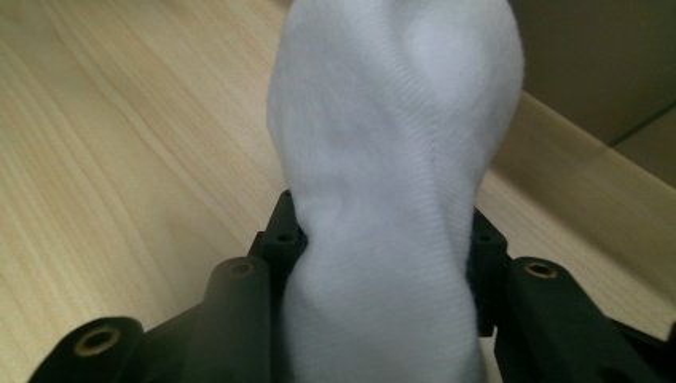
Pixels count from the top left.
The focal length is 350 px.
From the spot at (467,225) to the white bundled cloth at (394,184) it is 1.8 centimeters.
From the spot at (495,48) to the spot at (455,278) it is 4.4 centimeters.
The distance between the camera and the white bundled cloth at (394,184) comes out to 6.5 centimeters.
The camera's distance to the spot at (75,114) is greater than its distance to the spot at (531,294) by 8.3 centimeters.
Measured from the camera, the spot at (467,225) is 7.0 centimeters away.
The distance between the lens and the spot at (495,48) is 6.6 centimeters.
